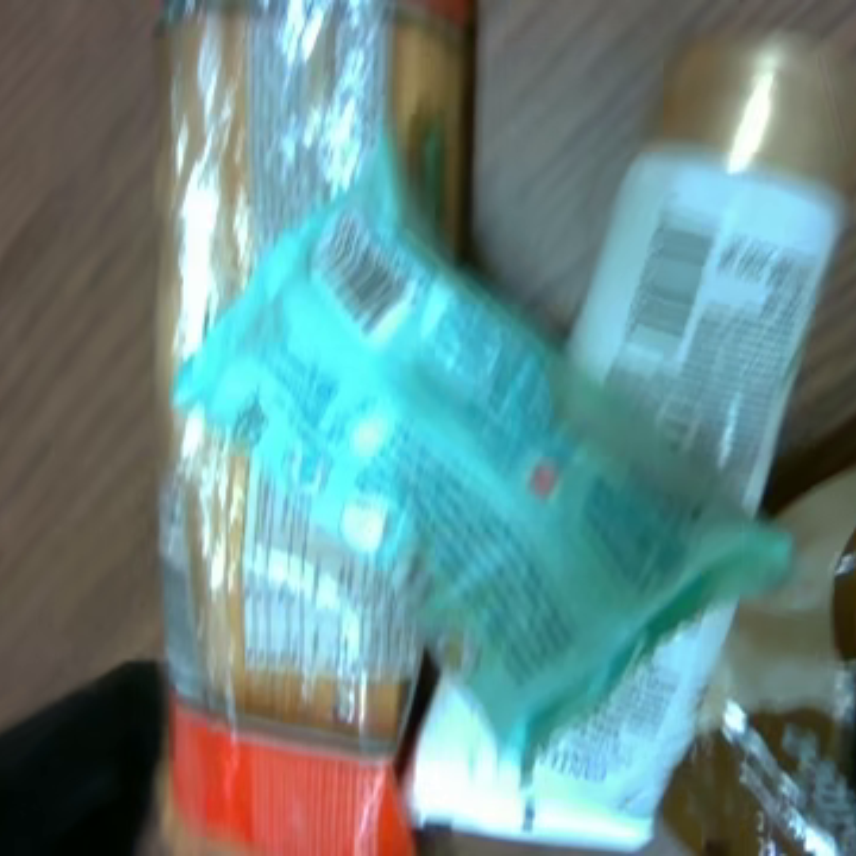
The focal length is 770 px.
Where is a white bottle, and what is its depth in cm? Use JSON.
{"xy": [688, 336], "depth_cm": 16.1}
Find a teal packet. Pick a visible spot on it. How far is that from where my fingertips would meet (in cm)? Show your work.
Where the fingertips would meet: pixel (502, 708), depth ≈ 9.5 cm
Teal packet: pixel (488, 474), depth ≈ 16.1 cm
Ahead = object depth - fingertip depth = 16.1 - 9.5 = 6.6 cm
Right of the fingertips ≈ -0.3 cm
Down from the fingertips ≈ -2.5 cm
Total distance = sqrt(ahead^2 + right^2 + down^2) = sqrt(6.6^2 + (-0.3)^2 + (-2.5)^2) = 7.1 cm
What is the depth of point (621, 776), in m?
0.20
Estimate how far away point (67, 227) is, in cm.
23.6
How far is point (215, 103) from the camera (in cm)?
18.2
